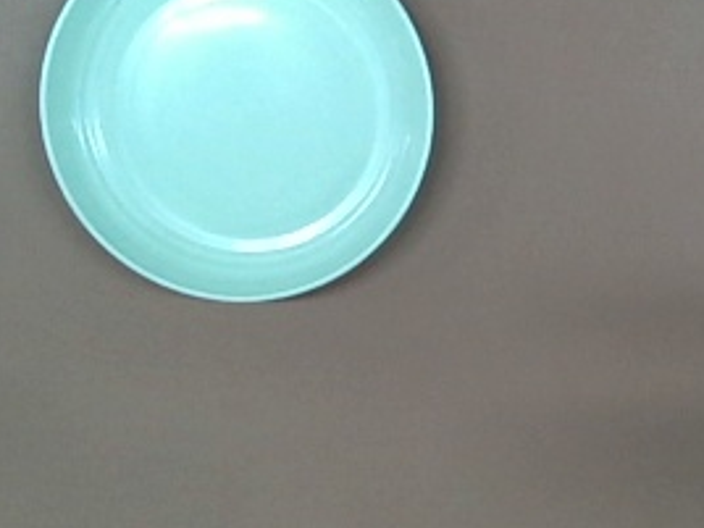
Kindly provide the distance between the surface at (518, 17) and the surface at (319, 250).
Approx. 0.165 m.
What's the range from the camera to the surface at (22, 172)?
Approx. 0.568 m.
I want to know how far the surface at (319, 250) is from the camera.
Approx. 0.553 m.
